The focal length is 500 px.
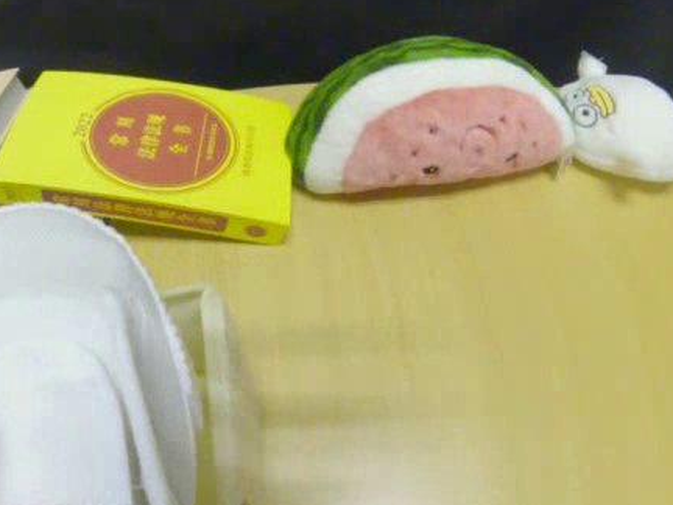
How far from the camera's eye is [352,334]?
410 mm

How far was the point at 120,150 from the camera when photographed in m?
0.41

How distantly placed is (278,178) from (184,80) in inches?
11.55

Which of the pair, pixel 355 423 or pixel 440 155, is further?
pixel 440 155

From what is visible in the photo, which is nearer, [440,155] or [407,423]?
[407,423]

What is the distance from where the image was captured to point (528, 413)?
1.218 ft

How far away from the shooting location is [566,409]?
37.5 cm

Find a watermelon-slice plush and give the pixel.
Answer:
(432, 119)

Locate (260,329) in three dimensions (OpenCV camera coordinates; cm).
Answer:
(-6.2, 7.3, 40.7)

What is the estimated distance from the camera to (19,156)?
1.210 ft

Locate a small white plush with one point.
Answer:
(634,130)

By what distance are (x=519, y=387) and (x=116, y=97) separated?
471 mm

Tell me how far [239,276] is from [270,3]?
1.327 feet

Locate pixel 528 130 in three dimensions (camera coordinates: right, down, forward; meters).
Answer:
(0.194, -0.140, 0.449)

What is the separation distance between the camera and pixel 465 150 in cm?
44.2

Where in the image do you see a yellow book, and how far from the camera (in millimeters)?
(151, 155), 414 millimeters

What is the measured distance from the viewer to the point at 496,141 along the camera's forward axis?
444 mm

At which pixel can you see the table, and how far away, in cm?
(510, 423), 36.6 cm

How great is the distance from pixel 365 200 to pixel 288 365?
20.3cm

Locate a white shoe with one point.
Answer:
(50, 438)

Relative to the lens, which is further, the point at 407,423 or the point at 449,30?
the point at 449,30

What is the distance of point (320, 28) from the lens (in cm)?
59.8
